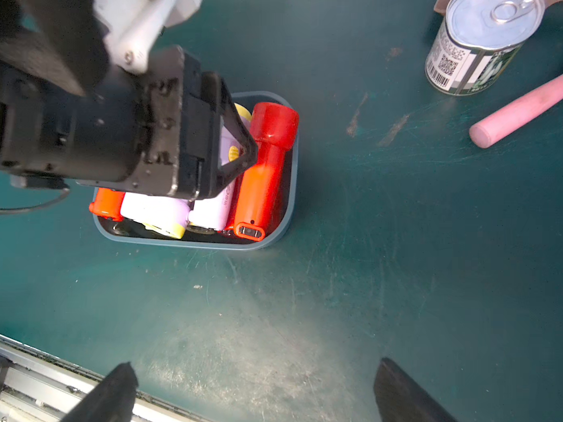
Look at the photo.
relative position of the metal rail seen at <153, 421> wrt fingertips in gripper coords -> 4.3 inches left, then 9.5 inches down, then 4.9 inches forward
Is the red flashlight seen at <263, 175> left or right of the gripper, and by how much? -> 0.6 inches right
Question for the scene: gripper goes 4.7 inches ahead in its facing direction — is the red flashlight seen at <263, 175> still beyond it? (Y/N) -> Y
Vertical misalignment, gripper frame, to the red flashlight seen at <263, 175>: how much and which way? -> 0.6 inches up
